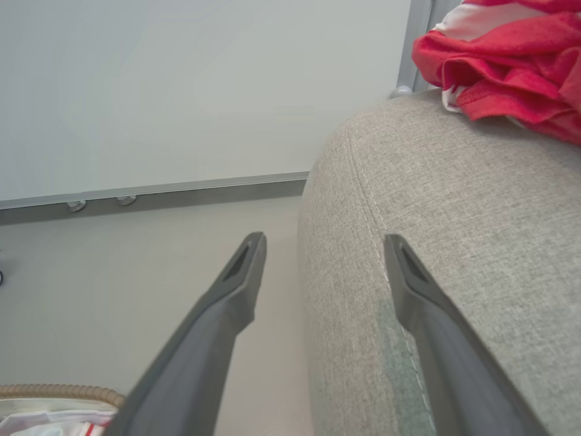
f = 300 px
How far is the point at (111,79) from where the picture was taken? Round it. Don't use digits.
Forty-five centimetres
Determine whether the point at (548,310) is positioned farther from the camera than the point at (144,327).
No
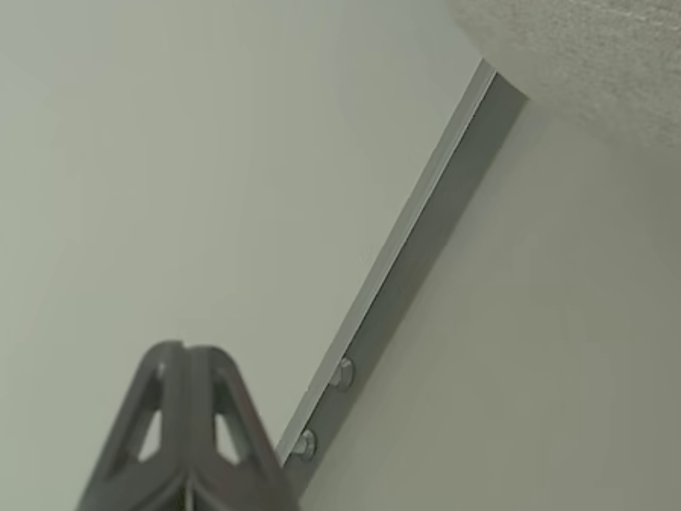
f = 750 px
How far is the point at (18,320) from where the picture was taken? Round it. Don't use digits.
Sixty-five centimetres
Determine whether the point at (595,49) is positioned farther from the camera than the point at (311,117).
No
